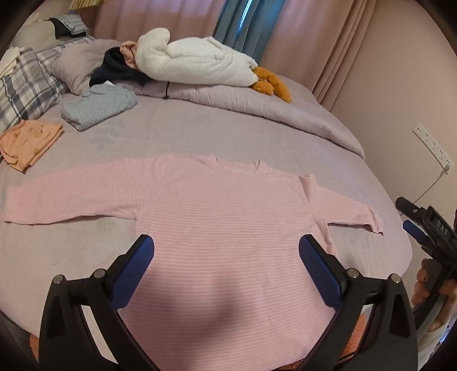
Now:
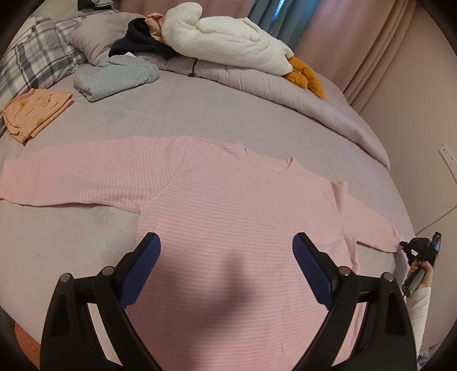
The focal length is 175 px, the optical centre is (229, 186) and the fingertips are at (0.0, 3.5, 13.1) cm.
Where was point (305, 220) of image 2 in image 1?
[276, 211]
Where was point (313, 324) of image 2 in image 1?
[295, 298]
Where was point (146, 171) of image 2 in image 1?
[137, 185]
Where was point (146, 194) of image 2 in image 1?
[140, 203]
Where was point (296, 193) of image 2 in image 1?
[265, 190]
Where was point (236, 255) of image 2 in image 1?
[216, 243]
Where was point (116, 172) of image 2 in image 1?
[112, 189]
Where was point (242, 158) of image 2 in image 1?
[214, 167]
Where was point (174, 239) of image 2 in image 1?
[165, 236]
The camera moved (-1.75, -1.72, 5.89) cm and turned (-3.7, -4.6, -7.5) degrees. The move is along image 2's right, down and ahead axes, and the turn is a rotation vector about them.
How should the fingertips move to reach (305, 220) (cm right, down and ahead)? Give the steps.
Match in image 1: (276, 211)
Lens distortion: too large to triangulate
Depth: about 27.6 cm
Right of the camera: about 13.0 cm
Down from the camera: about 5.8 cm
From the fingertips = (right, down, depth) - fingertips = (13.0, 5.8, 27.6) - (0.0, 3.5, 13.1) = (13.0, 2.3, 14.5) cm
Between the fingers? no
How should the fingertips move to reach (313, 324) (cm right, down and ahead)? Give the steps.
Match in image 1: (295, 298)
Lens distortion: too large to triangulate
Depth: about 16.8 cm
Right of the camera: about 11.8 cm
Down from the camera: about 19.6 cm
From the fingertips = (right, down, depth) - fingertips = (11.8, 19.6, 16.8) - (0.0, 3.5, 13.1) = (11.8, 16.1, 3.7) cm
Between the fingers? no
